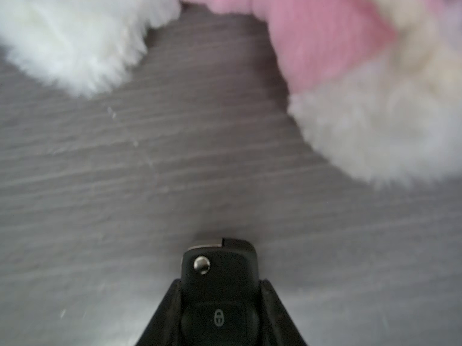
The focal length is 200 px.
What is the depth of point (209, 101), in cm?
10.3
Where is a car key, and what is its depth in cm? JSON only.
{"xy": [221, 280], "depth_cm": 7.7}
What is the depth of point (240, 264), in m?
0.080
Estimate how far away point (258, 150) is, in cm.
10.4
